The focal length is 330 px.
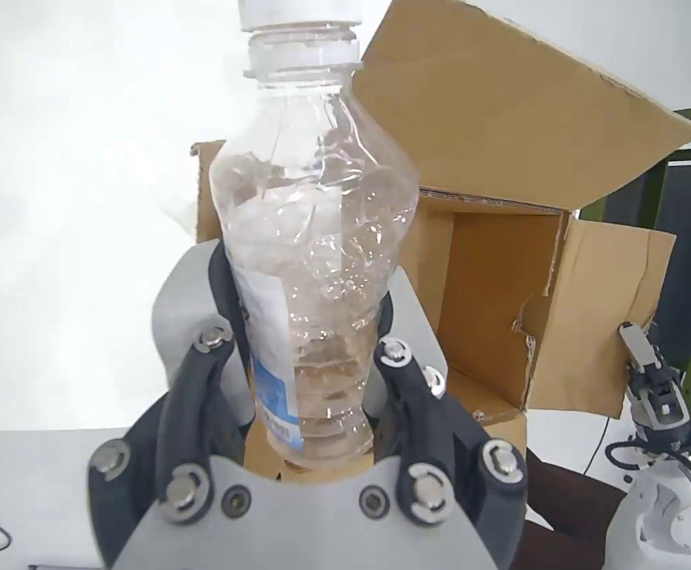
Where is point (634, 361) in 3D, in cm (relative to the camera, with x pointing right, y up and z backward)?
(33.1, -8.8, -39.0)

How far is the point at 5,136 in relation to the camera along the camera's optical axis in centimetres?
24.0

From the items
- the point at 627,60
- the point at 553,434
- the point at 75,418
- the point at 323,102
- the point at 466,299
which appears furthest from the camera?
the point at 553,434

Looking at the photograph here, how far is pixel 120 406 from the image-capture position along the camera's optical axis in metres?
0.339

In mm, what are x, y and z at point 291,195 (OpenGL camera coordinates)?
(-14, 24, -84)

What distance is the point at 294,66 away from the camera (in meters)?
0.078

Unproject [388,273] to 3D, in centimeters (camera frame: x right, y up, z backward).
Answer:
(1.4, 0.4, -10.9)

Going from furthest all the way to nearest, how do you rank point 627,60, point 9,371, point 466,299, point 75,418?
point 627,60, point 466,299, point 75,418, point 9,371

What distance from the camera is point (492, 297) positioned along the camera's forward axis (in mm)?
412

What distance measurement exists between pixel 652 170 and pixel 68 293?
1.539 metres

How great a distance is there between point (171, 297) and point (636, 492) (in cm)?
60.7

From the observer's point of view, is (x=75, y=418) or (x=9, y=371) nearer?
(x=9, y=371)

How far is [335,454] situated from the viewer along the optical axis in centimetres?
13.8

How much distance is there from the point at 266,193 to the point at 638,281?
0.471 m

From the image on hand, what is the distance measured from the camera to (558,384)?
1.291 feet

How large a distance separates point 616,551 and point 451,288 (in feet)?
1.363

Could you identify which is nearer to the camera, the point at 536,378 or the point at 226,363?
the point at 226,363

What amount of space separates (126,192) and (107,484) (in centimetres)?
32.2

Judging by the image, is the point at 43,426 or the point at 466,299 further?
the point at 466,299

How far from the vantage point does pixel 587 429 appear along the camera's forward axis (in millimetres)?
2257

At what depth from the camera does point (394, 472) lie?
6.6cm

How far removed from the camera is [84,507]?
2.973 feet

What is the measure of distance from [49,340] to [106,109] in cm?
24.0
